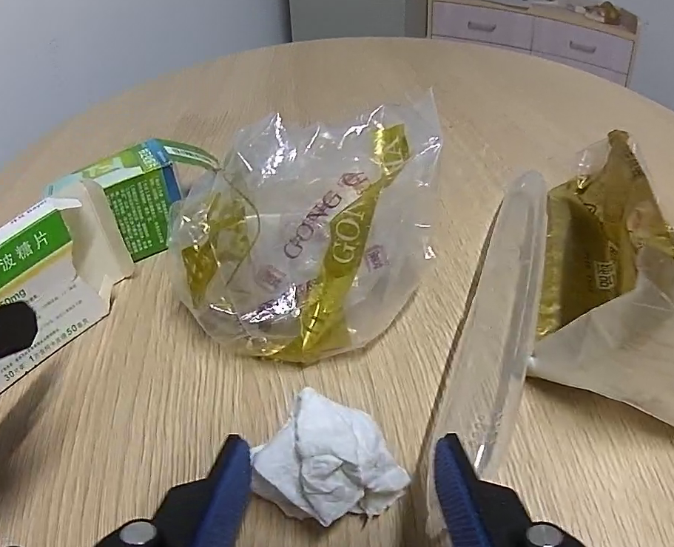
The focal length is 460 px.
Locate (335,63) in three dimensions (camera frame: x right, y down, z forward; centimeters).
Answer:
(-0.3, -26.0, 51.9)

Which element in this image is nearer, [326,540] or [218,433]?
[326,540]

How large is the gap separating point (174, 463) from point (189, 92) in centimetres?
44.7

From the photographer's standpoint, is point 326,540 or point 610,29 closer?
point 326,540

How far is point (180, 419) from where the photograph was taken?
0.155 meters

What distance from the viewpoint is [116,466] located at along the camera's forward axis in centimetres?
14.0

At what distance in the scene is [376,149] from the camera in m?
0.162

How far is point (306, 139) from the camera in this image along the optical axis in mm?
155

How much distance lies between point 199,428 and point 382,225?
0.320ft

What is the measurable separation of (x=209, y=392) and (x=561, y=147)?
30.8 centimetres

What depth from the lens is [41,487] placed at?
0.433ft

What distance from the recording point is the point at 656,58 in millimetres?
1567

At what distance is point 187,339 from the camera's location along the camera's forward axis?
0.610 ft

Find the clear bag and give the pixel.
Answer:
(314, 246)

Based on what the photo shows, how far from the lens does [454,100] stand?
0.395 metres

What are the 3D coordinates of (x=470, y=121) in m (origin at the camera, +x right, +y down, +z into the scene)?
(0.108, -0.128, 0.352)

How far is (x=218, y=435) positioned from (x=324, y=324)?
55mm

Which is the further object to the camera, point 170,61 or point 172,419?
point 170,61

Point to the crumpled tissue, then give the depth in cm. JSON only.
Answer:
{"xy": [328, 471], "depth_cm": 11.3}
